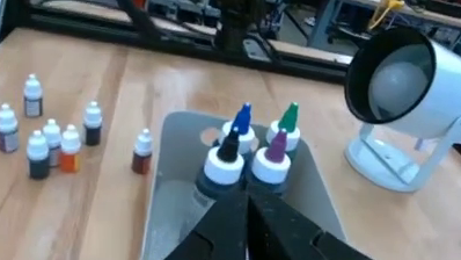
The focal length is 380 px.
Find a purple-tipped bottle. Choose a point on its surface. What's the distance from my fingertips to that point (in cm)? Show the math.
Where the fingertips would meet: at (246, 198), depth ≈ 10.9 cm
Purple-tipped bottle: at (270, 165), depth ≈ 28.2 cm
Forward = object depth - fingertip depth = 28.2 - 10.9 = 17.3 cm
Right of the fingertips ≈ 3.5 cm
Down from the fingertips ≈ 0.5 cm
Straight-line distance = sqrt(forward^2 + right^2 + down^2) = sqrt(17.3^2 + 3.5^2 + 0.5^2) = 17.7 cm
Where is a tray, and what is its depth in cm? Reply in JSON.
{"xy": [182, 149], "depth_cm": 36.4}
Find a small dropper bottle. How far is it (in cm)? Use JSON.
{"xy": [291, 116], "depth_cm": 31.6}
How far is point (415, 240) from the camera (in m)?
0.398
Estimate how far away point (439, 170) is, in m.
0.538
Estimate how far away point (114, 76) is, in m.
0.548
